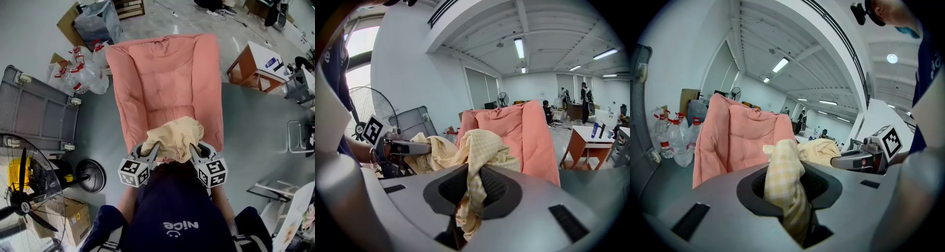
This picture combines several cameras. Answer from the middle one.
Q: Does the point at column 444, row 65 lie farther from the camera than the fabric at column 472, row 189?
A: Yes
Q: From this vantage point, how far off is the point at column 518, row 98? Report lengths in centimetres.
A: 461.2 cm
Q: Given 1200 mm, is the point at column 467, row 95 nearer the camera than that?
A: No
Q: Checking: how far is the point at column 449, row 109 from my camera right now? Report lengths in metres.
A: 1.777 m
